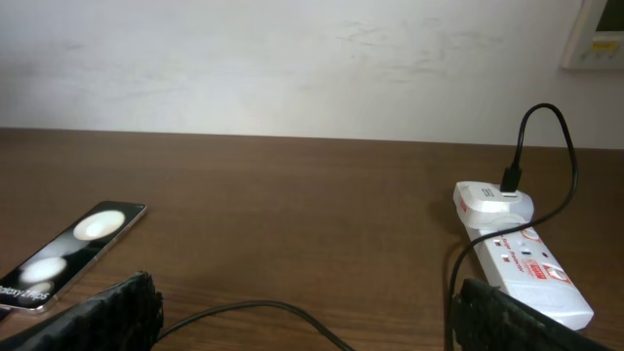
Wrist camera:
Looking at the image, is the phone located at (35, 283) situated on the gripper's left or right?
Going by the photo, left.
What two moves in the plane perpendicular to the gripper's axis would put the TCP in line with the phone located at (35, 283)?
Go 270 millimetres to the left and 154 millimetres down.
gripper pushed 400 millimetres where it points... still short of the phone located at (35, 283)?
no
